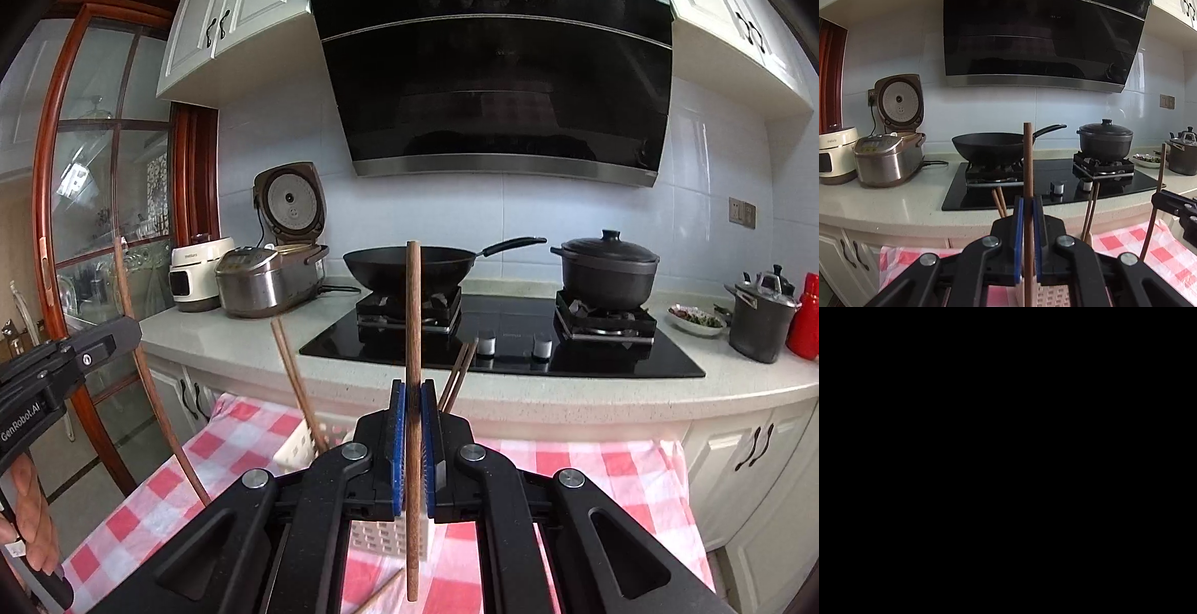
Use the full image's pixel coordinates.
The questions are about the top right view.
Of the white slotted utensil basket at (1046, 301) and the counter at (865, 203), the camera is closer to the white slotted utensil basket.
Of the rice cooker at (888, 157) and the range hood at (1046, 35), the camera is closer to the rice cooker.
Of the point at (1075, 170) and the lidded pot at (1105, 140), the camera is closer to the lidded pot at (1105, 140).
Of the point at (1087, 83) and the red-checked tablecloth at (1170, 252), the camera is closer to the red-checked tablecloth at (1170, 252).
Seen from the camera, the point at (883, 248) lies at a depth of 47.6 cm.
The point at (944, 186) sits 70.4 cm from the camera.
